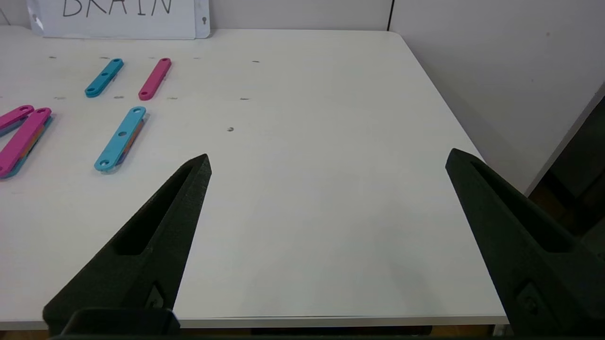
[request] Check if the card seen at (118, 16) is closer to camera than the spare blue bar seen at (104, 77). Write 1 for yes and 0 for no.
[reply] 0
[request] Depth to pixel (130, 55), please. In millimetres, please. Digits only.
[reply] 545
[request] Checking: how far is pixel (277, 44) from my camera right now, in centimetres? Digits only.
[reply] 59.5
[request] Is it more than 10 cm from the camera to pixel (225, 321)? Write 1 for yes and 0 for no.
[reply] 1
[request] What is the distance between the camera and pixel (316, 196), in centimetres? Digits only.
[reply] 30.6
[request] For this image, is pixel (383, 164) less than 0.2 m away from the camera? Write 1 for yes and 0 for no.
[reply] 0
